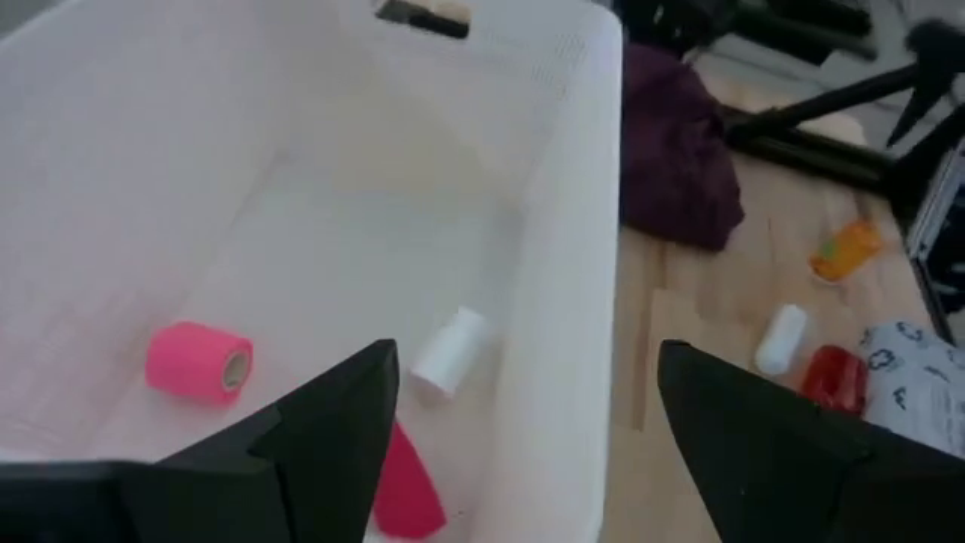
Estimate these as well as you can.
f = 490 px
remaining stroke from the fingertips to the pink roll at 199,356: 19.6 cm
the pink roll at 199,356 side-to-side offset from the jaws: left 20.7 cm
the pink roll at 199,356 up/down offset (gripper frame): down 10.8 cm
